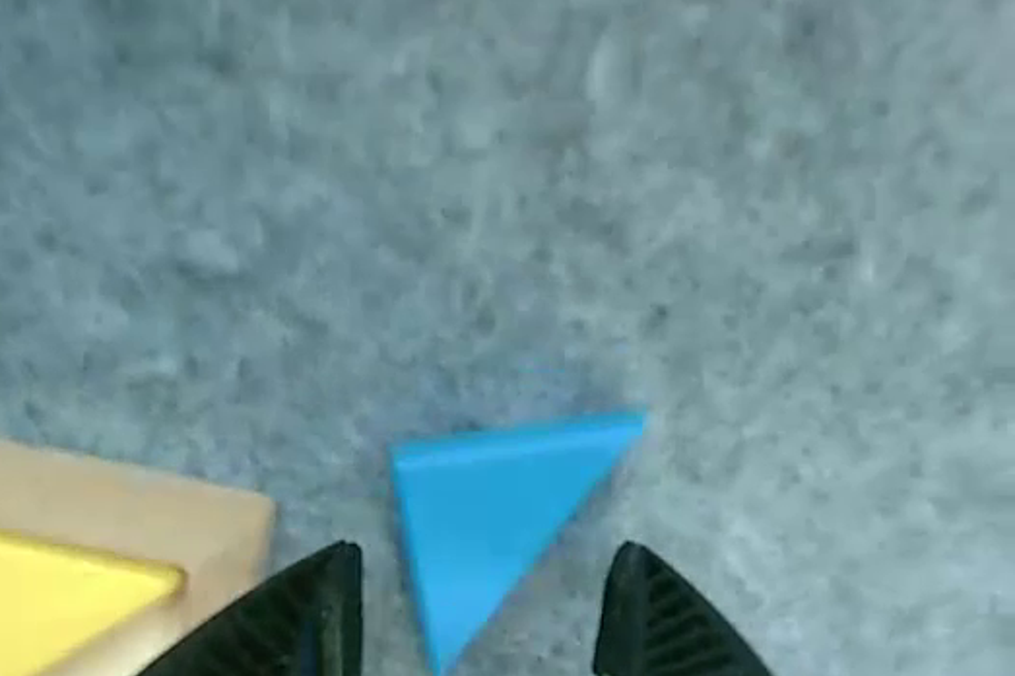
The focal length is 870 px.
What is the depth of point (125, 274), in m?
0.124
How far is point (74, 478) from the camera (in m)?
0.122
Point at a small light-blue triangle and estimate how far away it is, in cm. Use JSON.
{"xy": [495, 502], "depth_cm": 12.1}
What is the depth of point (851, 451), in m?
0.126
